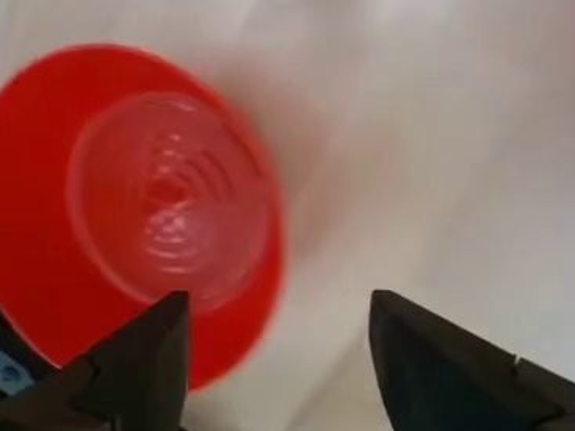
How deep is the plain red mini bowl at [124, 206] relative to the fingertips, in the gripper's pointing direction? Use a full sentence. Measured along the approach axis, the fingertips are short of the plain red mini bowl at [124, 206] by 3.7 inches.
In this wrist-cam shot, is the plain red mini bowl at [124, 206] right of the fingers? No.
